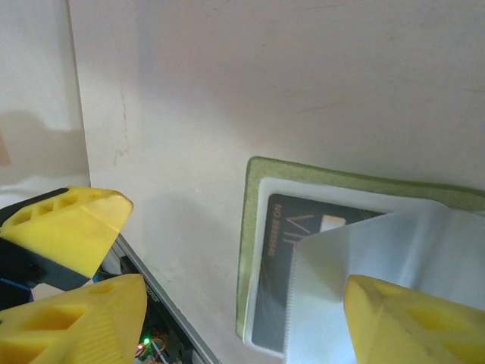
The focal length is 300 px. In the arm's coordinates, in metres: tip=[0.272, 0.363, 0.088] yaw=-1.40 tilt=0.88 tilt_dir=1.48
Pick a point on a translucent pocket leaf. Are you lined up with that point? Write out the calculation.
Translucent pocket leaf: pixel (322, 292)
Spot straight below the gripper: (305, 257)
Gap right in the image: about 0.006 m
Gap up in the image: about -0.013 m
Image right, in the arm's axes = (cos(yaw), sin(yaw)) = (cos(-1.40), sin(-1.40)) = (0.170, -0.985)
Image up, in the arm's axes = (-sin(yaw), cos(yaw)) = (0.985, 0.170)
Move = gap right * image right + gap up * image up = 0.006 * (0.170, -0.985) + (-0.013) * (0.985, 0.170) = (-0.012, -0.008) m
New position = tip + move = (0.272, 0.363) + (-0.012, -0.008) = (0.260, 0.355) m
Distance to move = sqrt((-0.012)^2 + (-0.008)^2) = 0.014 m
Lined up (within 0.02 m)? 0.014 < 0.02, so yes
